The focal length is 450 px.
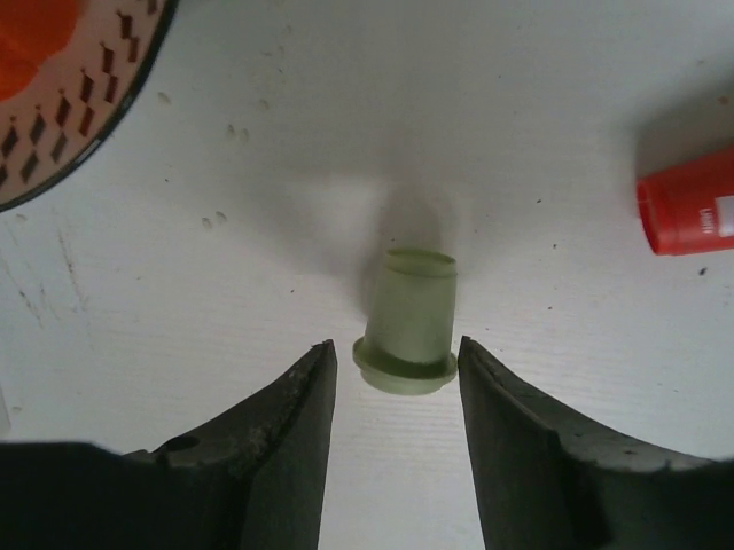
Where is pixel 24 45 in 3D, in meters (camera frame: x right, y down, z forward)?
(-0.085, -0.057, 0.110)

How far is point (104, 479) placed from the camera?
0.037 meters

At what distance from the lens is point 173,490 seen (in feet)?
0.145

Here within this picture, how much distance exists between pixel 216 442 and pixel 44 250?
0.471ft

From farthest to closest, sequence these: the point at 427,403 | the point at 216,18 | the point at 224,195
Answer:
the point at 427,403, the point at 224,195, the point at 216,18

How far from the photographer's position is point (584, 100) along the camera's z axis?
129 millimetres

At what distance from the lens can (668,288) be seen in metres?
0.152

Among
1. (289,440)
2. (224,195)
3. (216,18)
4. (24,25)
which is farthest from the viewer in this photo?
(224,195)

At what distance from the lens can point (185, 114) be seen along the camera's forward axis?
14.2 cm

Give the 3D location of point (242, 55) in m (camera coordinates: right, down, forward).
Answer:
(-0.037, -0.066, 0.133)

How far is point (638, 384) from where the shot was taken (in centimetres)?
16.9

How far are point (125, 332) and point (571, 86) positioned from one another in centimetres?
18.5

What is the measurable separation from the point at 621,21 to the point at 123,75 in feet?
0.425

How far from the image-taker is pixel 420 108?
0.135 m

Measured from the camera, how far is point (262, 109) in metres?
0.139

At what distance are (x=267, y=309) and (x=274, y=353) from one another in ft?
0.066

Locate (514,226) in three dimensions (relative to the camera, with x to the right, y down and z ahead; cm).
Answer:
(4.8, -1.7, 14.8)

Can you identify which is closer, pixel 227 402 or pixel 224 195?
pixel 224 195

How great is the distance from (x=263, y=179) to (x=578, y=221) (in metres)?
0.104

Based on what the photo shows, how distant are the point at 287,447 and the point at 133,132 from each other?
0.395ft

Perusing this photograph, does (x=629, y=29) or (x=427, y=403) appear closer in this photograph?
(x=629, y=29)

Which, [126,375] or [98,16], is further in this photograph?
[126,375]

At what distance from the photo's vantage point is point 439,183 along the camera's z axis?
144 millimetres
